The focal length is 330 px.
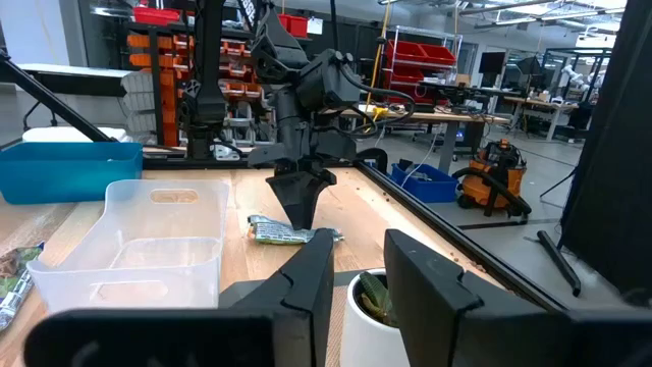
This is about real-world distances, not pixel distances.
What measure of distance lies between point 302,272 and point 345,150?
1.305 ft

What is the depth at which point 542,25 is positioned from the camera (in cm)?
497.9

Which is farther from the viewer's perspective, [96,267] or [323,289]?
[96,267]

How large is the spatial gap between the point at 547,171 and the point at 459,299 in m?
4.720

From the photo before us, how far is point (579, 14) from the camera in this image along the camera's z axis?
467.0cm

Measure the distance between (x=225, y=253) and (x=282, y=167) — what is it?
0.132 meters

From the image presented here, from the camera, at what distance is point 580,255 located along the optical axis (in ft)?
6.976

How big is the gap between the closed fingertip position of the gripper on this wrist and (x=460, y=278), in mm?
43

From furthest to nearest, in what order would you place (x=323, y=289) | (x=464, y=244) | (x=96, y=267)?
1. (x=464, y=244)
2. (x=96, y=267)
3. (x=323, y=289)

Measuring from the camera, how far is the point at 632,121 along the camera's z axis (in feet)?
6.025

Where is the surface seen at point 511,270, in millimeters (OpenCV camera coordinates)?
(232, 107, 413)

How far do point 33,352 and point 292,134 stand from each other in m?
0.428

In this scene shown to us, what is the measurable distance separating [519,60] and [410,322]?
236.20 inches

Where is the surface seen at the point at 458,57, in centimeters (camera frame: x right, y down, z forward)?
(200.9, -195.9, 503.3)

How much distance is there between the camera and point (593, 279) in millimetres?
1932

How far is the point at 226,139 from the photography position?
0.765 meters

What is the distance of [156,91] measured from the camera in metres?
2.447

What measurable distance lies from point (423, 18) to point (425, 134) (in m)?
1.719

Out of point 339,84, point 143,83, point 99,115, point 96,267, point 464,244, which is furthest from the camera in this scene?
point 99,115

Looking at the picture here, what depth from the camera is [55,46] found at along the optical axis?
12.567 ft

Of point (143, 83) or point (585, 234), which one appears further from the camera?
point (143, 83)

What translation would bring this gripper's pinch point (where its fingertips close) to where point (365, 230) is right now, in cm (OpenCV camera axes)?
(4.8, 5.2, 40.6)

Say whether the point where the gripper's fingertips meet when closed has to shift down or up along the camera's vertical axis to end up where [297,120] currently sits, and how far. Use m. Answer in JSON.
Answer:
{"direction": "up", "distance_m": 0.109}

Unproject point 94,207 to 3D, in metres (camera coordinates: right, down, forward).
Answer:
(-0.359, 0.034, 0.503)

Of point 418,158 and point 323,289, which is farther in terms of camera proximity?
point 418,158

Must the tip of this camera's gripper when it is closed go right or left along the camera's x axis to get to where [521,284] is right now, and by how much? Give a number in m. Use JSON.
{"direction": "right", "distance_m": 0.221}

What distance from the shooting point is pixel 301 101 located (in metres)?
0.456
